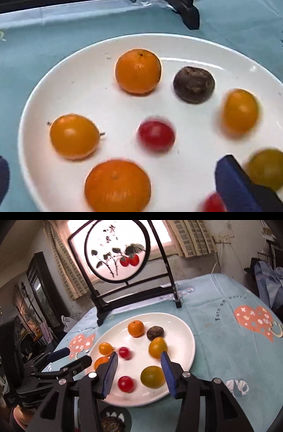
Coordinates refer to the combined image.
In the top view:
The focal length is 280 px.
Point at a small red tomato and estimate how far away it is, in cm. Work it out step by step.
Location: (156, 135)
Endpoints: (137, 136), (175, 136)
Size in pixels = 175 − 137 = 38 px
True size ≈ 3.0 cm
Distance from the camera = focal length × true size / size in pixels = 280 × 3.0 / 38 = 22.1 cm
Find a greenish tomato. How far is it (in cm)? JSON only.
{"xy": [269, 167], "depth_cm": 17.4}
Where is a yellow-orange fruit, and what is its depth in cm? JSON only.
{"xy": [240, 112], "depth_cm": 21.8}
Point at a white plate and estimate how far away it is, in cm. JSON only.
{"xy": [256, 85], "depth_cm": 27.1}
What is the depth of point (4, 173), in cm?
10.4
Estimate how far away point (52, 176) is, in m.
0.198
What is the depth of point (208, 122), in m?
0.253
